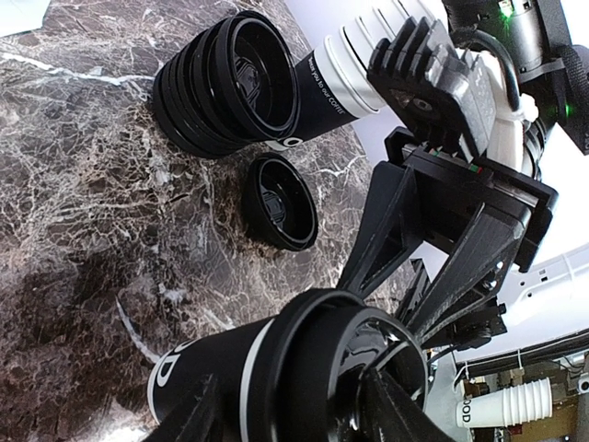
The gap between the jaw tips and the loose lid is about 216 millimetres.
